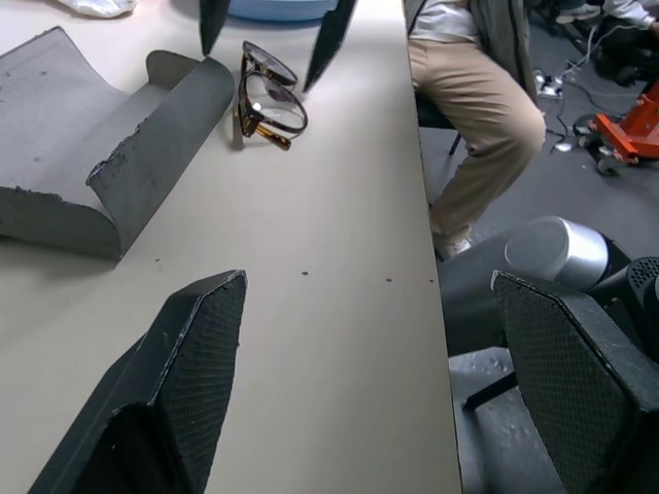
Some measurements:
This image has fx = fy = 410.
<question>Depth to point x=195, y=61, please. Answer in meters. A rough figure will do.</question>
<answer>0.25</answer>
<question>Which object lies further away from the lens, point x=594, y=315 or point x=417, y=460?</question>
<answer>point x=417, y=460</answer>
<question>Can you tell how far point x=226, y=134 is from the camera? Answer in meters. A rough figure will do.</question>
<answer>0.25</answer>
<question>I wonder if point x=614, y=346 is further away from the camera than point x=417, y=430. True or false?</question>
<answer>false</answer>
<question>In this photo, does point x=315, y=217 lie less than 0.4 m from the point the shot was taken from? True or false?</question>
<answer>true</answer>
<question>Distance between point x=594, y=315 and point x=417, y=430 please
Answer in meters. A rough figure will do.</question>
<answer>0.08</answer>
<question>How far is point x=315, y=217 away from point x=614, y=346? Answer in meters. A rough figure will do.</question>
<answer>0.15</answer>
